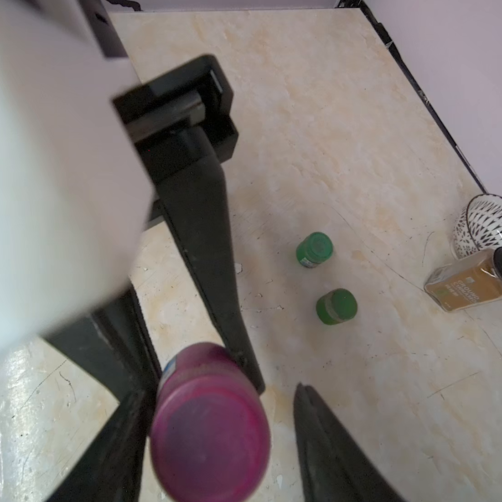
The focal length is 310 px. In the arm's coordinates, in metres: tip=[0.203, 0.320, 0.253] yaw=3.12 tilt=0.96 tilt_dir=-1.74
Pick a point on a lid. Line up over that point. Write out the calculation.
Lid: at (208, 445)
Going straight down, the gripper lands at: (220, 406)
Offset right in the image: about -0.005 m
Offset up in the image: about -0.009 m
Image right, in the arm's axes = (cos(yaw), sin(yaw)) = (cos(3.12), sin(3.12)) = (-1.000, 0.022)
Image up, in the arm's axes = (-sin(yaw), cos(yaw)) = (-0.022, -1.000)
Move = offset right * image right + offset up * image up = -0.005 * (-1.000, 0.022) + (-0.009) * (-0.022, -1.000) = (0.005, 0.009) m
New position = tip + move = (0.203, 0.320) + (0.005, 0.009) = (0.208, 0.329) m
Length of the move = sqrt(0.005^2 + 0.009^2) = 0.010 m
Lined up already (within 0.02 m)? 0.010 < 0.02, so yes
